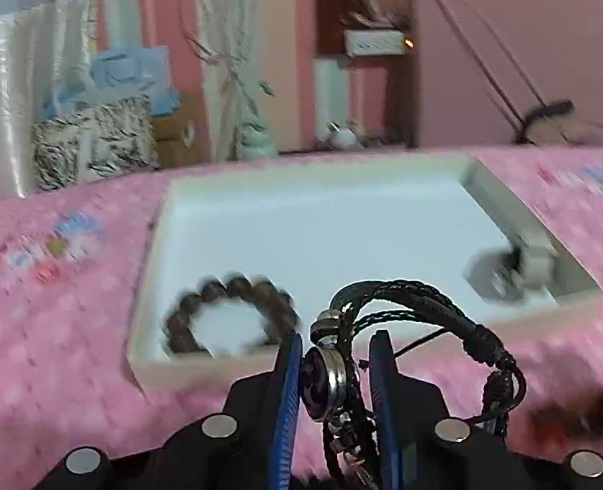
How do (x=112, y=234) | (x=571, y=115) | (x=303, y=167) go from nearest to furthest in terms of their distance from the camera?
(x=112, y=234) → (x=303, y=167) → (x=571, y=115)

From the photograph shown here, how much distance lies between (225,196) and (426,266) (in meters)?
0.208

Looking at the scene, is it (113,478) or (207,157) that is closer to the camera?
(113,478)

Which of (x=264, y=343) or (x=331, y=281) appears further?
(x=331, y=281)

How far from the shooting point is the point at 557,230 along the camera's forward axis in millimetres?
380

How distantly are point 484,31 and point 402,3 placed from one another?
8.58 inches

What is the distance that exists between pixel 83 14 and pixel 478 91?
1.000 m

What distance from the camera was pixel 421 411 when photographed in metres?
0.083

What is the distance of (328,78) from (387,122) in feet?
0.674

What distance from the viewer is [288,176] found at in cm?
43.9

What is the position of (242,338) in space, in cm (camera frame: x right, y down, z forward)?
(-4.0, 6.3, 29.6)

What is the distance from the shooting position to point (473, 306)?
0.310m

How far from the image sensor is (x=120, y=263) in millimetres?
371

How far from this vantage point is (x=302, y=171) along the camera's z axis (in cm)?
44.0

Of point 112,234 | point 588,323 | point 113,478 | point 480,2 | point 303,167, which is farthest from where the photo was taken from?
point 480,2

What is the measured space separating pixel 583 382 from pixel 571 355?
0.084 ft

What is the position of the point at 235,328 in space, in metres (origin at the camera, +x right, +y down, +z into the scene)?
(-0.046, 0.057, 0.303)

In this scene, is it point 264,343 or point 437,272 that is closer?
point 264,343

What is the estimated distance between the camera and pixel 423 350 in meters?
0.265

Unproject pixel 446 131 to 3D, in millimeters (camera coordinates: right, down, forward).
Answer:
(355, -281, 1035)

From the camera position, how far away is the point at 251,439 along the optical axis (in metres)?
0.077

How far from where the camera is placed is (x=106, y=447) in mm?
223

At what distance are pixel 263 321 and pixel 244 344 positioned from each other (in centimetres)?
2.3
